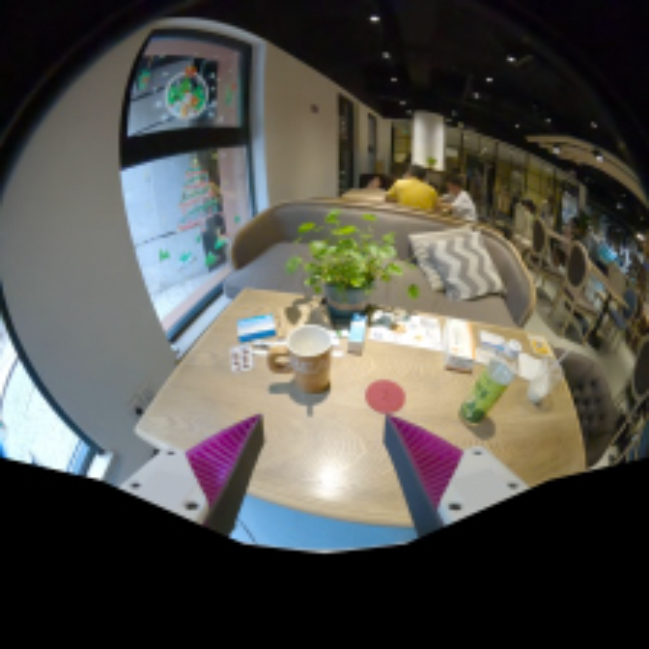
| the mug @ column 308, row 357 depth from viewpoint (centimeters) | 46 |
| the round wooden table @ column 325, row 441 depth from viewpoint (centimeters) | 45 |
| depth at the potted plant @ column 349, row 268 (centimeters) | 64 |
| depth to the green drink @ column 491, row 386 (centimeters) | 39 |
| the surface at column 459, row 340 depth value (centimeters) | 61 |
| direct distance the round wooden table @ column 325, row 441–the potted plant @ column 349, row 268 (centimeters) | 42 |
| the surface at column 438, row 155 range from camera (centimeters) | 368 |
